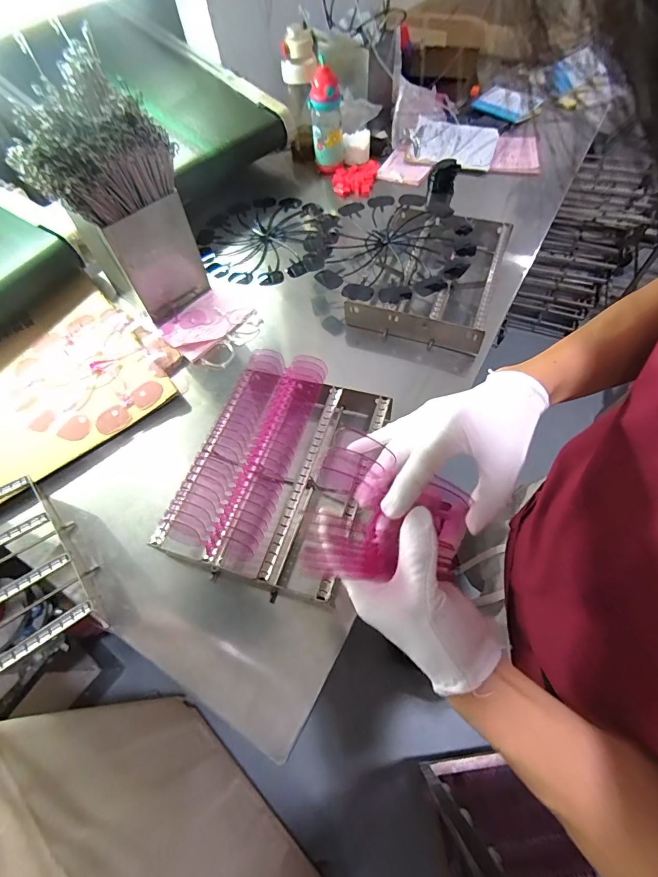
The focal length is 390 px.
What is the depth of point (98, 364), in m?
0.69
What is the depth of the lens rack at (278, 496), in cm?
56.8
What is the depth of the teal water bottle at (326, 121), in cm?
97.5
